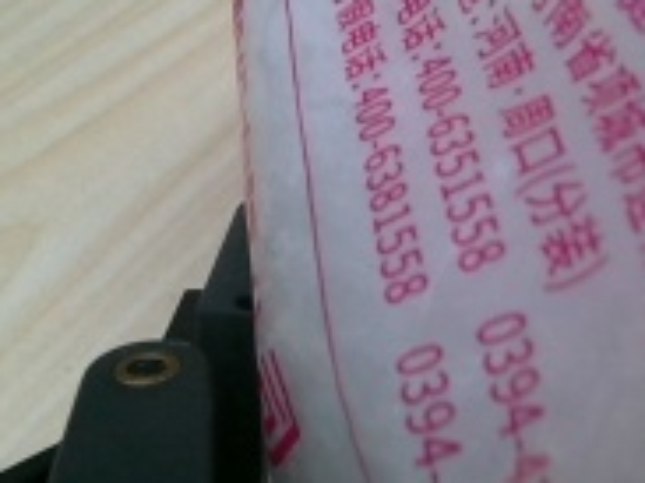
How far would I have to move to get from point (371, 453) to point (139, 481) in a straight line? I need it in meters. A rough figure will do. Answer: 0.02 meters
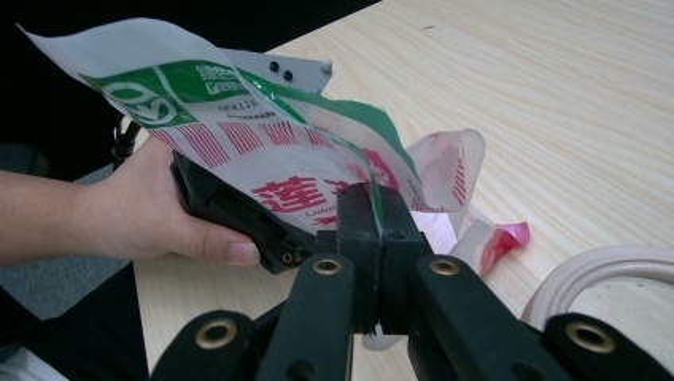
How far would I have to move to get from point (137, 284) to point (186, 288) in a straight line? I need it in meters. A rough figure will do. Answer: 0.04 meters
